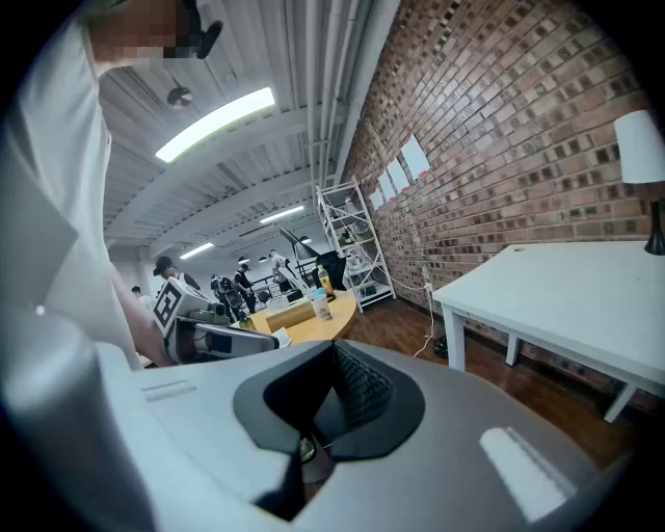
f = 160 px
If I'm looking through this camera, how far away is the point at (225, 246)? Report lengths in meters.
3.81 m
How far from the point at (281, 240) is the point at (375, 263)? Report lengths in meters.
2.87 m
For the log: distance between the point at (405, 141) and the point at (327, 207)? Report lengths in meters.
1.45 m
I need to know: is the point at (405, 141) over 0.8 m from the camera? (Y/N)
Y
